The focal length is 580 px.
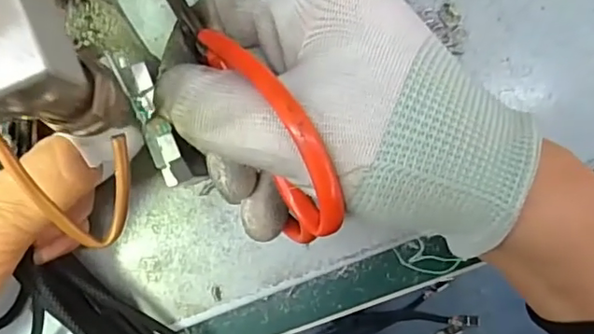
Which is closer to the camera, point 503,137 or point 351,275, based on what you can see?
point 503,137

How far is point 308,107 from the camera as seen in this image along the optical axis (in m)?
0.17

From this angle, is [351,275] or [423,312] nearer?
[351,275]

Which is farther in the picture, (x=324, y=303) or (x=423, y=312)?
(x=423, y=312)

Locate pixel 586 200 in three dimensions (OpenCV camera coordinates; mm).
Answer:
(86, 10, 170)

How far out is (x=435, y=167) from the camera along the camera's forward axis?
0.16 metres

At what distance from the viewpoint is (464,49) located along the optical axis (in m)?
0.24

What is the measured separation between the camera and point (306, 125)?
160mm

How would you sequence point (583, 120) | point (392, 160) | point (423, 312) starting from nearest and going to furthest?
point (392, 160)
point (583, 120)
point (423, 312)

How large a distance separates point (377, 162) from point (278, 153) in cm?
2.8

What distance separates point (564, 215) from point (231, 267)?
13.3 centimetres

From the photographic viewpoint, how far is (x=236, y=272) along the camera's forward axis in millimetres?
242

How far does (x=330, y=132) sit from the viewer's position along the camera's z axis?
0.16 meters

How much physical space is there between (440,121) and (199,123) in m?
0.07

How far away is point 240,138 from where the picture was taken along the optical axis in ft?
0.56

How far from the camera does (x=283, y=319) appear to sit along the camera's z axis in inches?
10.08

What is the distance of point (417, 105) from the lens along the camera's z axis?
0.16 meters

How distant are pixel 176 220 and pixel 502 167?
0.453ft

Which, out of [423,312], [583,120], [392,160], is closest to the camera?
[392,160]

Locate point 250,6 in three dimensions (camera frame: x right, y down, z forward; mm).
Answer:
(-15, -51, 187)

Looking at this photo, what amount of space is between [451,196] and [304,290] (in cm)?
11.1

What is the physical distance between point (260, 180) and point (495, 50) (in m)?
0.12

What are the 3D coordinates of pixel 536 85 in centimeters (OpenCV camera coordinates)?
(9.8, -3.3, 23.9)
